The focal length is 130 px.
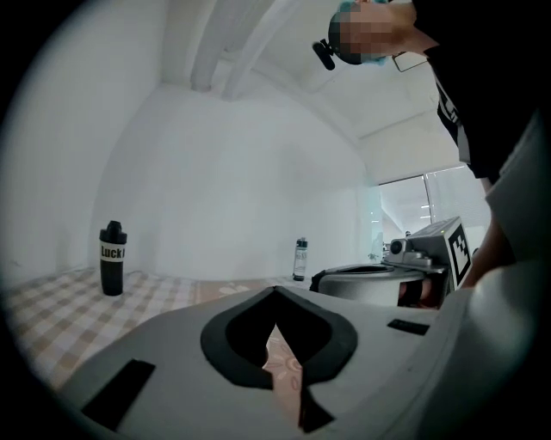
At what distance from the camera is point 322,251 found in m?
1.056

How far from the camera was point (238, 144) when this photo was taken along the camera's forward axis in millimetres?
712

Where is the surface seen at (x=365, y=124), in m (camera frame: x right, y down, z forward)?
(1.708, -1.820, 1.846)

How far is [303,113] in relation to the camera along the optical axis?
3.717 ft

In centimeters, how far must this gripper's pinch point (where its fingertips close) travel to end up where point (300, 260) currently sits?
71.1

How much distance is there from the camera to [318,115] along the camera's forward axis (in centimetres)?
130.6

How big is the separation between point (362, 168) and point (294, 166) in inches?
64.73

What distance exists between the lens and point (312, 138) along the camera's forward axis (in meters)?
1.145

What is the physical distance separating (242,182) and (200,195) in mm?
242

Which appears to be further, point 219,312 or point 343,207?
point 343,207

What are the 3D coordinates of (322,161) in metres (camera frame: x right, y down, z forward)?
(0.461, -0.578, 1.181)

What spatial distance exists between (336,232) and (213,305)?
4.244 feet

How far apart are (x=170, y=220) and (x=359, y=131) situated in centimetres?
322.7

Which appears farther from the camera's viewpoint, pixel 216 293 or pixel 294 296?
pixel 216 293

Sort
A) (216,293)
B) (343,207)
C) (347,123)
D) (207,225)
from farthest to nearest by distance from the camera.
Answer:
(347,123), (343,207), (207,225), (216,293)

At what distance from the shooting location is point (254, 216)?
73.7 cm

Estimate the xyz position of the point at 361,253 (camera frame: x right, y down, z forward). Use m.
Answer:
(1.134, 0.464, 1.514)

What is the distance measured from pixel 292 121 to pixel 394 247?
1279mm

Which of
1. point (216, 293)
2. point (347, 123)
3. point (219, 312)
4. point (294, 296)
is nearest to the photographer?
point (219, 312)

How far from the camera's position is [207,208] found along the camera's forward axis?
1.953ft

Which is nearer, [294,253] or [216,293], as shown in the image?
[216,293]

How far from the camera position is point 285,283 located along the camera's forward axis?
26.78 inches

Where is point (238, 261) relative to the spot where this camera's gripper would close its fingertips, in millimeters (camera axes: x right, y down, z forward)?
(-206, 175, 551)

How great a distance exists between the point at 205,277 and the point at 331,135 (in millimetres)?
1895

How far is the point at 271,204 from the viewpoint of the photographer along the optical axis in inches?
31.89

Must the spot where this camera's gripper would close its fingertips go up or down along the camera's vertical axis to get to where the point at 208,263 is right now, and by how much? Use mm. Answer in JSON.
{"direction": "down", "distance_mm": 163}

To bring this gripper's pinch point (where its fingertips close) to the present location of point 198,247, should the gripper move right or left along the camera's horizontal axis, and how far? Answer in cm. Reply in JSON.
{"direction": "left", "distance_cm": 37.6}
